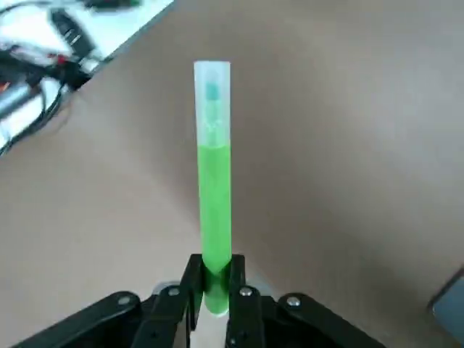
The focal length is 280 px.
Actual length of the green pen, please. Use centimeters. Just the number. 12.0
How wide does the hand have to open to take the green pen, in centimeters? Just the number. 1.4
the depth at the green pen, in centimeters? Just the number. 11.1
